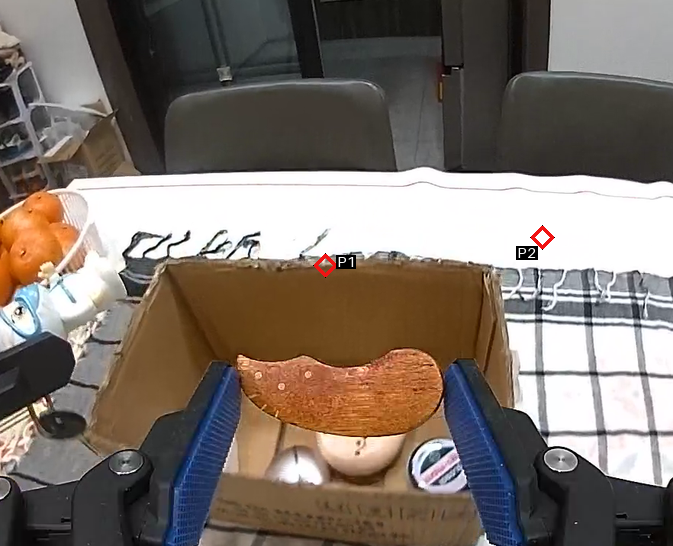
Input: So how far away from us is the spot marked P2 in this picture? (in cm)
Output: approximately 50.0 cm
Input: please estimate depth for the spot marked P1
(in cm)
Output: approximately 30.2 cm
